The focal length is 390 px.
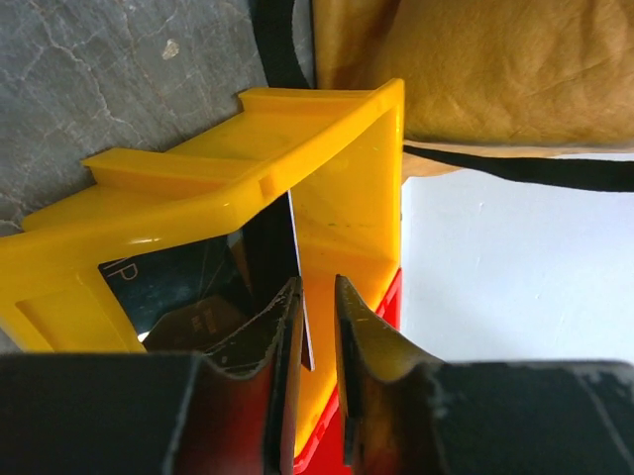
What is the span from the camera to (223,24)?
18.6cm

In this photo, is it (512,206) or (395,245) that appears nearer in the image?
(395,245)

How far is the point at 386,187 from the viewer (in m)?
0.220

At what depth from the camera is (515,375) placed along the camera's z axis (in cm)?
3.3

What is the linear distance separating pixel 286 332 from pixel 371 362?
33mm

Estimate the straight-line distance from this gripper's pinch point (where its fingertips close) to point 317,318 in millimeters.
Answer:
72

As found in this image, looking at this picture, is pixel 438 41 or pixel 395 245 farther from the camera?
pixel 395 245

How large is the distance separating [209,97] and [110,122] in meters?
0.055

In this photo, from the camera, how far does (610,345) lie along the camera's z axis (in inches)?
21.90

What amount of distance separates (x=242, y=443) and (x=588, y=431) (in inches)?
1.94

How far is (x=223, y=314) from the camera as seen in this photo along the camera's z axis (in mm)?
187

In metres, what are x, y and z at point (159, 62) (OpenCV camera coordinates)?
(-0.067, -0.073, 0.159)

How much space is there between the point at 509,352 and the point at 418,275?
20.2 cm

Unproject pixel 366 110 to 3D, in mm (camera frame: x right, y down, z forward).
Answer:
(18, -54, 163)

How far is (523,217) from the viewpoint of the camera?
0.505 meters

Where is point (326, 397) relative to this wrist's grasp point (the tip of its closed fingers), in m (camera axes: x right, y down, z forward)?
(0.004, 0.053, 0.029)

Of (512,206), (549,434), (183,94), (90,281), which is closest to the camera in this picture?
(549,434)

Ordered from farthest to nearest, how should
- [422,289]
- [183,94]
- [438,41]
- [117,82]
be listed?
[422,289] > [438,41] > [183,94] > [117,82]

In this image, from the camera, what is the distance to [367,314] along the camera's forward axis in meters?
0.107

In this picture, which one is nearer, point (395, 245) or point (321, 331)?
point (321, 331)

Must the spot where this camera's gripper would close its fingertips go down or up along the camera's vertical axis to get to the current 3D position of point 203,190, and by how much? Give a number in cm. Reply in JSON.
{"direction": "up", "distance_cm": 3.3}

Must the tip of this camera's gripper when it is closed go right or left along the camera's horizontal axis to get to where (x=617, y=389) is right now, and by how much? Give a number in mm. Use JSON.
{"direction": "right", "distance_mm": 27}

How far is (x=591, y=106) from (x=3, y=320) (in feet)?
0.748

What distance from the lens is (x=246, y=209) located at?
0.101 meters

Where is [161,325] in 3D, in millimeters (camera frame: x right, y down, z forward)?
(-67, 36, 161)

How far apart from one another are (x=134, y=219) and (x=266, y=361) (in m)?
0.048

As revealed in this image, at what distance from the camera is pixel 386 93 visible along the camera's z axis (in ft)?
0.590
